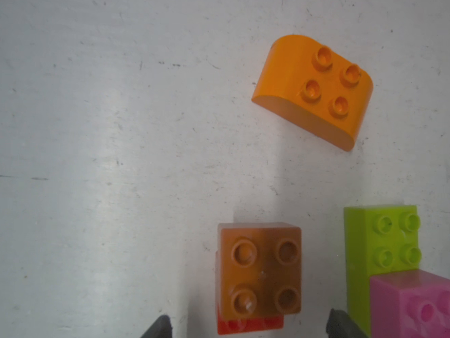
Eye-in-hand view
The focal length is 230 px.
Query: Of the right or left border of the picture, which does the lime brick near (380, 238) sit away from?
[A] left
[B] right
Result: A
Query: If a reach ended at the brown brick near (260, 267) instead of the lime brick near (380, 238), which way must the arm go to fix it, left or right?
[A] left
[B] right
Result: B
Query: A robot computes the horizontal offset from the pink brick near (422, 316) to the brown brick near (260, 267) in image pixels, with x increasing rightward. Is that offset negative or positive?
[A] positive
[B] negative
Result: B
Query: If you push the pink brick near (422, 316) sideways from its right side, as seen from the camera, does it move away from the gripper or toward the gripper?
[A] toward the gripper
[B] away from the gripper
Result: A
